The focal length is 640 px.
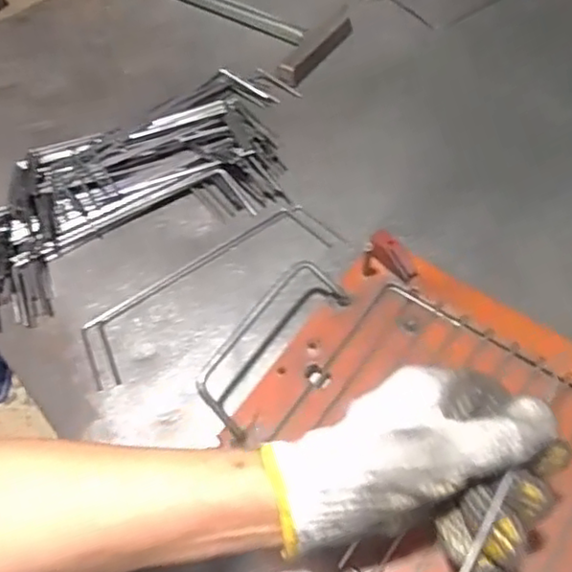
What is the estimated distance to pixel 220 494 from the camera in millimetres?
308

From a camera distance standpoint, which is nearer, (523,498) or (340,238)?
(523,498)

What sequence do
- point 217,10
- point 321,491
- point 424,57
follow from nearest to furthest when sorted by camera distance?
1. point 321,491
2. point 424,57
3. point 217,10

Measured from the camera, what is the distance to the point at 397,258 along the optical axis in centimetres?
48.7

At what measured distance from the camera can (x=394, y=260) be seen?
1.602 ft

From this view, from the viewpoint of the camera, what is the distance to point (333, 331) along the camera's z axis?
475mm

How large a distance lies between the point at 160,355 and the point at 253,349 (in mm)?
72

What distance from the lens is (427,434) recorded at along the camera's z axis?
30.2 cm

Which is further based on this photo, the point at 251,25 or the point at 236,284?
the point at 251,25

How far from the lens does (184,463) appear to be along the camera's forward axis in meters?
0.32

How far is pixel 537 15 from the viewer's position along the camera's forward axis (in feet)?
2.20

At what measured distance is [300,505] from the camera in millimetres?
299

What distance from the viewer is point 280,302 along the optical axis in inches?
19.62

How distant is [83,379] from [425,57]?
17.75 inches

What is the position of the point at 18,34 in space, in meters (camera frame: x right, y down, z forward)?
(-0.314, -0.296, 0.739)

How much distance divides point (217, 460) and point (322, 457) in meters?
0.05

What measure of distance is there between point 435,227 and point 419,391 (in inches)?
9.39

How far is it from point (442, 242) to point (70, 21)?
0.52m

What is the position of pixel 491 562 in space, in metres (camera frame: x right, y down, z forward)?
(0.099, 0.133, 0.313)

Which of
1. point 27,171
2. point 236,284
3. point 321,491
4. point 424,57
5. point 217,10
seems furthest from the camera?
point 217,10

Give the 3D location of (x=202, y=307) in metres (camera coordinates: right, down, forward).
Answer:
(-0.066, 0.016, 0.510)

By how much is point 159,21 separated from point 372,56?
25.3cm

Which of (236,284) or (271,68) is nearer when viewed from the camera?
(236,284)
